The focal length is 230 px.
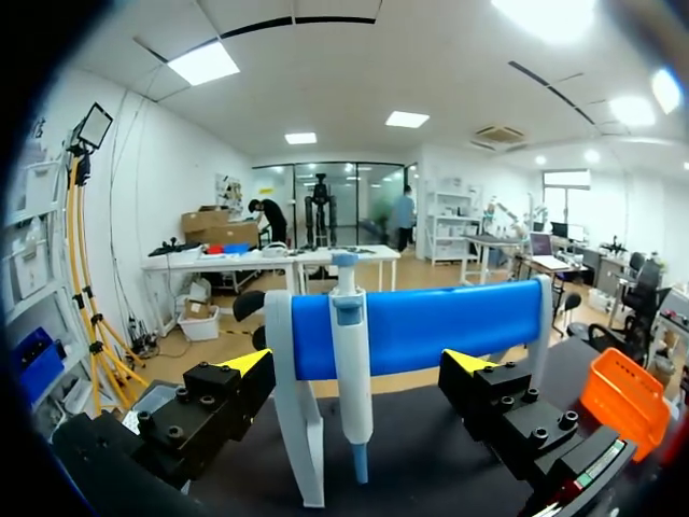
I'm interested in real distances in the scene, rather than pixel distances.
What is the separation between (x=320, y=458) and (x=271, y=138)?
4887mm

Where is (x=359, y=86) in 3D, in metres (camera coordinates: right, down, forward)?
(0.034, -2.206, 2.102)

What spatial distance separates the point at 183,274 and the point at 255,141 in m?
3.06

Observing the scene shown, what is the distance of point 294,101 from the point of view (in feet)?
7.85

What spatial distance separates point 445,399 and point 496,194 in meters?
5.37

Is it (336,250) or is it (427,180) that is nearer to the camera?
(336,250)

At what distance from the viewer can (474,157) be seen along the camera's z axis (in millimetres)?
4112

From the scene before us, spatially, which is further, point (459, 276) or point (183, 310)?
point (459, 276)

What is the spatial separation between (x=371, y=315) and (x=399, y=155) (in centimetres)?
600.4

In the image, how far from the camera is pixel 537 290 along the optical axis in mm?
196

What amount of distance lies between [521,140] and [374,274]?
377.8cm

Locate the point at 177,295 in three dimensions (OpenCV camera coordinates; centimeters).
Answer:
(-225.4, 32.3, 222.0)

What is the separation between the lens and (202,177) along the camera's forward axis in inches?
111.63

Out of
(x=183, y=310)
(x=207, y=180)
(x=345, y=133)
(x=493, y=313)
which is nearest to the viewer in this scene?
(x=493, y=313)

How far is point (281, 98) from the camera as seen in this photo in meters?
2.25

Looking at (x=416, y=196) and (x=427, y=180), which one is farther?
(x=416, y=196)

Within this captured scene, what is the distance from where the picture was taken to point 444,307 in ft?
0.60

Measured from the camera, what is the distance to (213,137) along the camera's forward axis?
114.06 inches

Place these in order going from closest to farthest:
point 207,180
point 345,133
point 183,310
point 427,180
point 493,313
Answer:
point 493,313 → point 183,310 → point 207,180 → point 345,133 → point 427,180

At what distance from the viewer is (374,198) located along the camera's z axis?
18.562 ft

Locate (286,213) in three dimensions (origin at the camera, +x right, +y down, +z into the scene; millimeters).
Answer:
(-1763, -1431, 5525)

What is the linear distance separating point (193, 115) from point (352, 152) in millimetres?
3930

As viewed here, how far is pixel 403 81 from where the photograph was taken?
190.4cm
